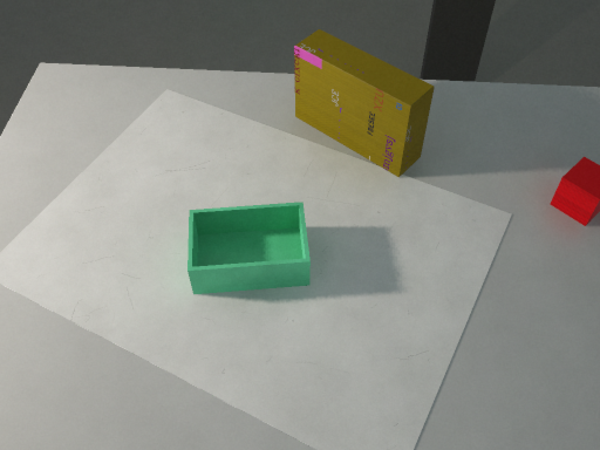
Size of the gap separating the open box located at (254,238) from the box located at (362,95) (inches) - 4.5 inches
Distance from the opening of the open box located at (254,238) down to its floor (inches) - 1.3 inches
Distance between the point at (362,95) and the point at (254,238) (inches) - 6.8 inches
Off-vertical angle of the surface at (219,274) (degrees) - 1 degree
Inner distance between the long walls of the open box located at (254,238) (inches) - 2.4 inches
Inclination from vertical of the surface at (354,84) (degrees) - 1 degree
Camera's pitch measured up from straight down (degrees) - 39 degrees
